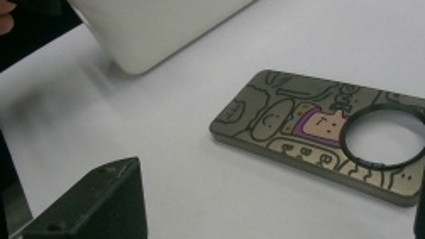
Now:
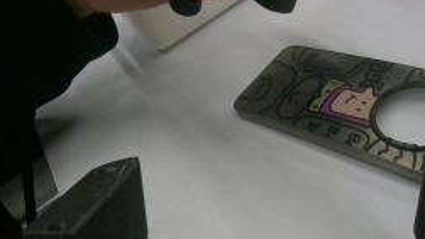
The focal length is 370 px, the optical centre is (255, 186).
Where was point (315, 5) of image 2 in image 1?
[286, 32]
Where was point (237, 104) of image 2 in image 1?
[212, 127]
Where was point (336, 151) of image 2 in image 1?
[308, 172]
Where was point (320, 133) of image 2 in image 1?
[293, 154]
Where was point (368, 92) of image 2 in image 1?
[337, 114]
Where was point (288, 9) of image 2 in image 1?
moved
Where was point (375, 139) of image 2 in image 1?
[345, 160]
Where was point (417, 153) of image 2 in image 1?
[385, 172]
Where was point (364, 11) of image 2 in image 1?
[333, 37]
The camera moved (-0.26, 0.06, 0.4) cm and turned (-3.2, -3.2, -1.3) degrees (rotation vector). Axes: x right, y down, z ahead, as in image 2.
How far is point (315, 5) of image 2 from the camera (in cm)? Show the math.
In image 1: (286, 32)
Lens distortion: small
With the camera's turn undone = (286, 32) rotated by (3.2, 3.2, 1.3) degrees = (312, 7)
Disparity in x = 312 - 315 = -3 px, too small to triangulate
Depth ≈ 34.9 cm
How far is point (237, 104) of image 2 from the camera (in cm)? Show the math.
In image 1: (212, 127)
Lens distortion: small
With the camera's turn undone = (212, 127) rotated by (3.2, 3.2, 1.3) degrees = (234, 105)
Disparity in x = 234 - 237 = -3 px, too small to triangulate
Depth ≈ 28.2 cm
